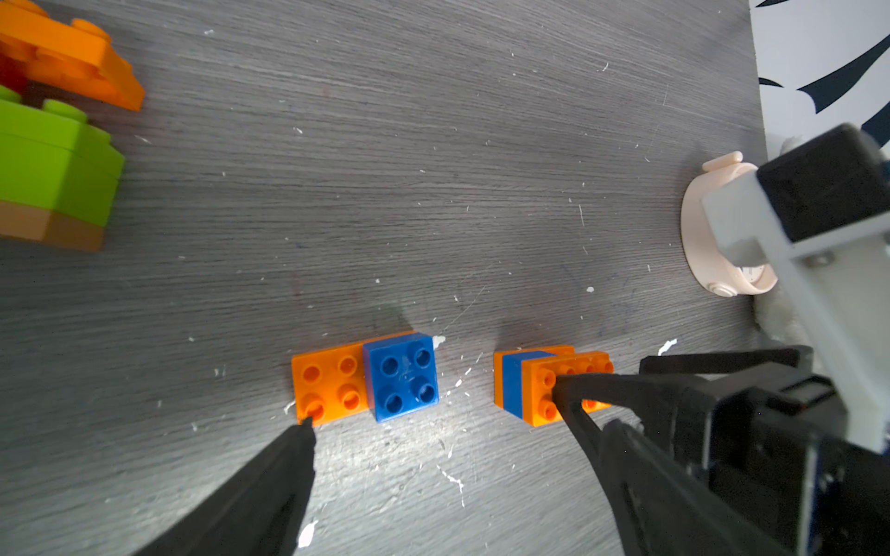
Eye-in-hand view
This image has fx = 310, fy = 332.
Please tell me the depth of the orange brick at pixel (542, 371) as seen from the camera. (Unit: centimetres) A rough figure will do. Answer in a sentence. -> From the lens, the orange brick at pixel (542, 371) is about 17 centimetres away.
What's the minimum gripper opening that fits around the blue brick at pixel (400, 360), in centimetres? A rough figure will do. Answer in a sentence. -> To grasp the blue brick at pixel (400, 360), the gripper must open about 3 centimetres.
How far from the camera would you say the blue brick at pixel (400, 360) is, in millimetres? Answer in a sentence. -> The blue brick at pixel (400, 360) sits 144 millimetres from the camera.
